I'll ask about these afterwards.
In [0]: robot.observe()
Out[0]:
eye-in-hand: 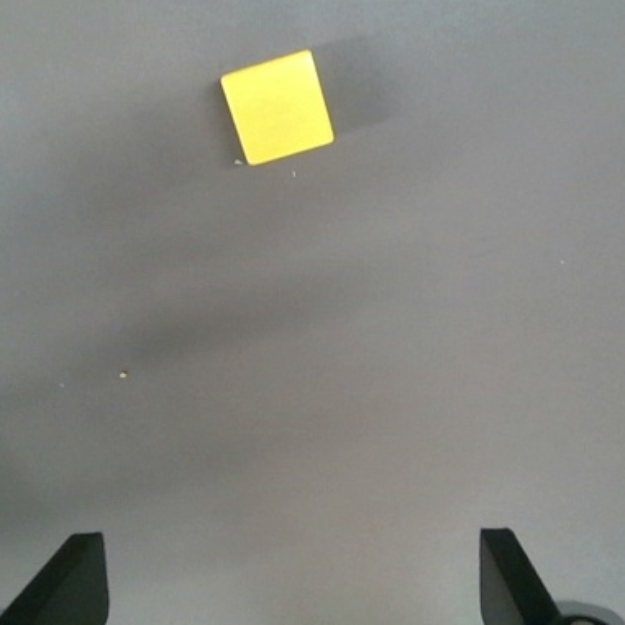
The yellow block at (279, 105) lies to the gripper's left.
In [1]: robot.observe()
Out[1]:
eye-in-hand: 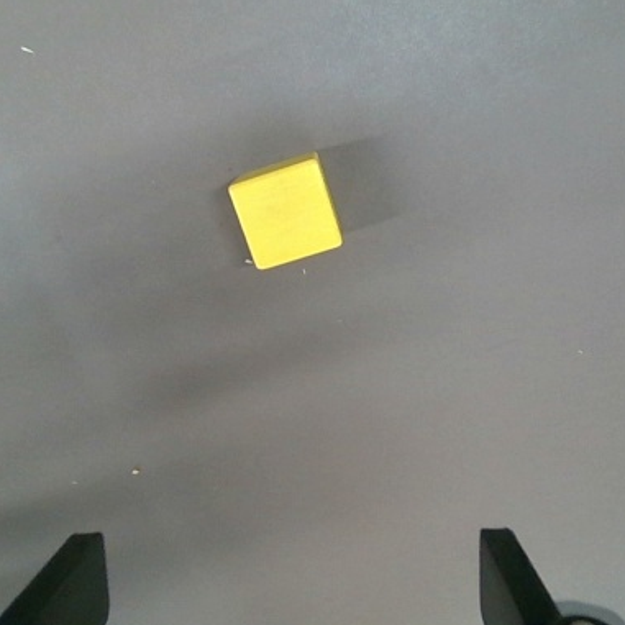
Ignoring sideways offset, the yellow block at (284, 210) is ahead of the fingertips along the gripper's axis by 19.2 centimeters.
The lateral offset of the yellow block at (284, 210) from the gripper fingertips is 1.5 centimeters left.
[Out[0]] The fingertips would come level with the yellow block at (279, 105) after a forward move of 19.7 centimeters.
